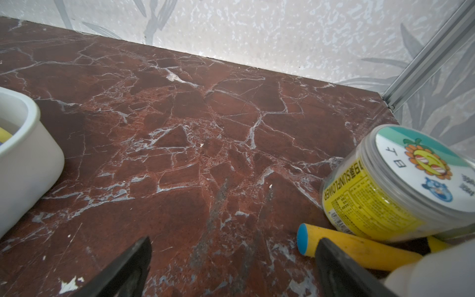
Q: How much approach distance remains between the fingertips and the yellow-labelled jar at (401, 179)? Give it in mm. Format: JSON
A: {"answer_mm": 37}
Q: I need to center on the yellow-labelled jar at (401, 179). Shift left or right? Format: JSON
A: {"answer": "right"}
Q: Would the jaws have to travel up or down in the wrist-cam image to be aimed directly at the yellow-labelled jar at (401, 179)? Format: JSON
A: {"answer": "up"}
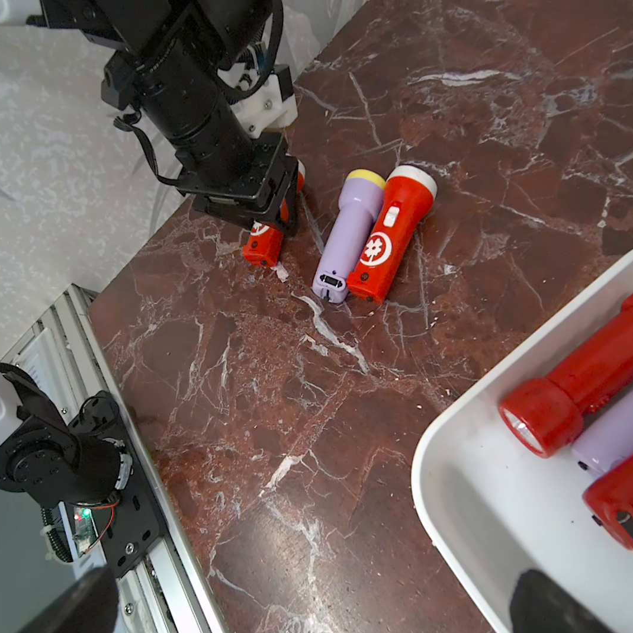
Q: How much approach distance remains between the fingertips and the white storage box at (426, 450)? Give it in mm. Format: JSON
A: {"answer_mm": 147}
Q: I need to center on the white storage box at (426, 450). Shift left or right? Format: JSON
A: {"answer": "right"}
